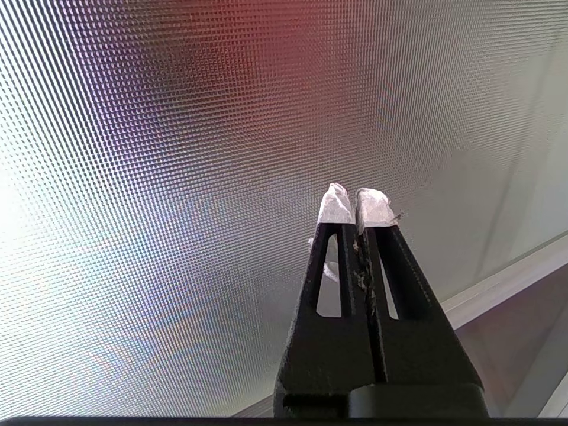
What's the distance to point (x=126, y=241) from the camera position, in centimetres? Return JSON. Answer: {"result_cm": 14.9}
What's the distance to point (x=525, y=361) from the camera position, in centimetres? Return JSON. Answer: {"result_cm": 52.6}
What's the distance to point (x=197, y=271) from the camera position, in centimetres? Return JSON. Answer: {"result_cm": 15.7}
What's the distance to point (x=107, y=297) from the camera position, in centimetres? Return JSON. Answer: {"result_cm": 15.6}
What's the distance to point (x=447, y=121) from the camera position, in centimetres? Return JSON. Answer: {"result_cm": 16.6}
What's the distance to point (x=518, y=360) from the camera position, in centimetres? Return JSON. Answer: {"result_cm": 52.5}
